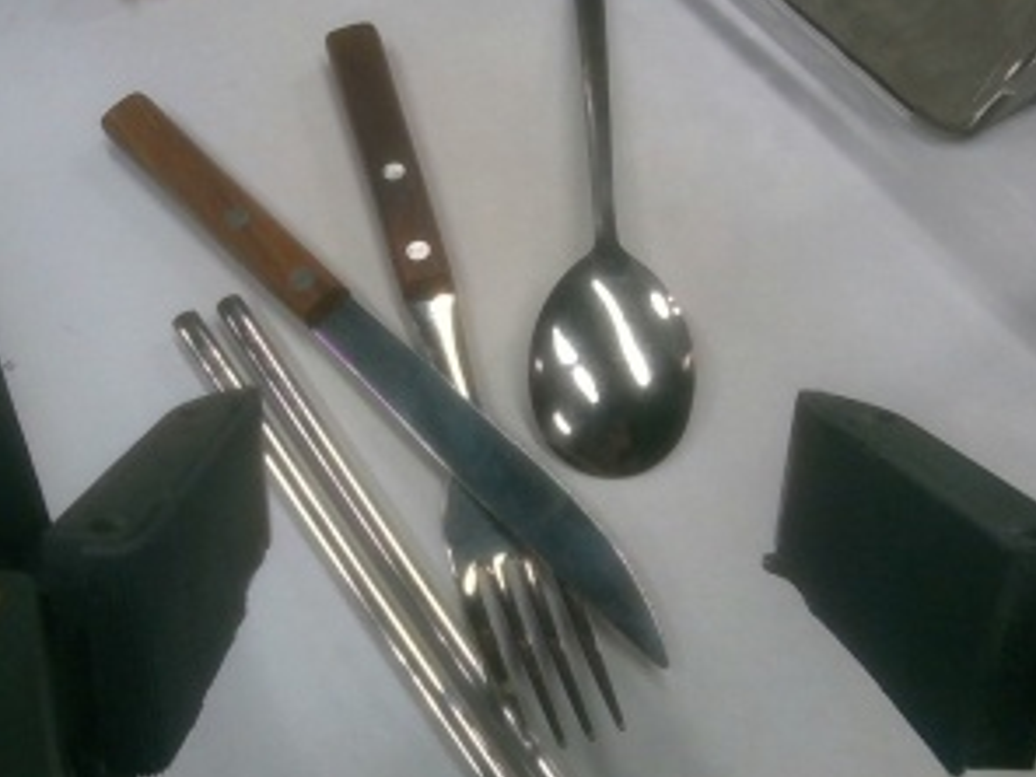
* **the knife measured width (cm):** 1.3
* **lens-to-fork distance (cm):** 19.4
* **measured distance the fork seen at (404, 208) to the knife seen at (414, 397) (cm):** 5.2
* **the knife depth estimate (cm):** 17.6
